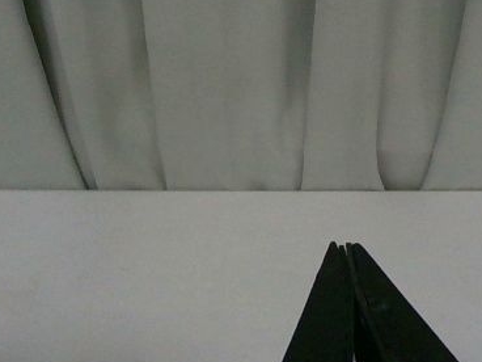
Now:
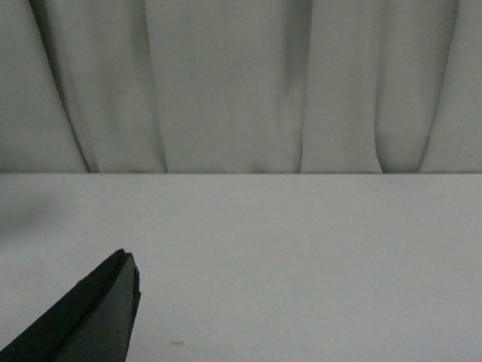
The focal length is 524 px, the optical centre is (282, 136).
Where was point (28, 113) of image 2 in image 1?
[25, 130]
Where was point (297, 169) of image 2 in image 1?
[298, 187]
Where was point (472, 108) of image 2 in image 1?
[475, 125]
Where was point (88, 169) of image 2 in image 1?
[86, 186]
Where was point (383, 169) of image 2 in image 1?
[385, 187]
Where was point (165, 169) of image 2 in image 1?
[164, 186]
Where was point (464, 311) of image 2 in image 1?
[469, 335]
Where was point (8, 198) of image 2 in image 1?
[5, 216]
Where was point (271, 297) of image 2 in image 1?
[272, 320]
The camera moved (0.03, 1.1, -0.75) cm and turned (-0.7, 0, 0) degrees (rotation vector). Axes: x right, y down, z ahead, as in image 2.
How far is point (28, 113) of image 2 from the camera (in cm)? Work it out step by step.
In image 1: (25, 130)
Lens distortion: small
Without the rotation = (25, 130) rotated by (0.7, 0, 0) degrees = (25, 124)
Shift in y = 124 - 113 = 11 px
Pixels from centre = 124 - 136 = -12 px
Depth = (focal length · move down - pixels from centre · move ahead) / shift = (524 · 1.1 - (-12) · (-0.75)) / 11 = (576.4 - 9) / 11 = 567.4 / 11 = 51.6 cm
